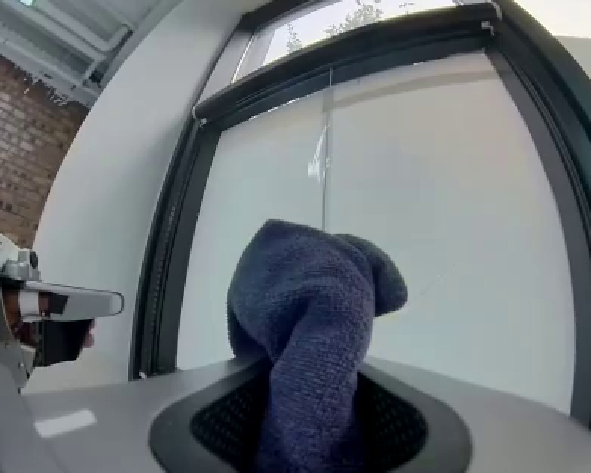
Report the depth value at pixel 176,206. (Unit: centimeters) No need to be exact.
59
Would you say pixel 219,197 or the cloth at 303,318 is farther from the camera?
pixel 219,197
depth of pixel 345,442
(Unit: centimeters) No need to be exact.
7
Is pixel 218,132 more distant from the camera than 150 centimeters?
Nope.
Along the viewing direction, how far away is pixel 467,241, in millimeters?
281
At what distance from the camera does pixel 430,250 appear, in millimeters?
307
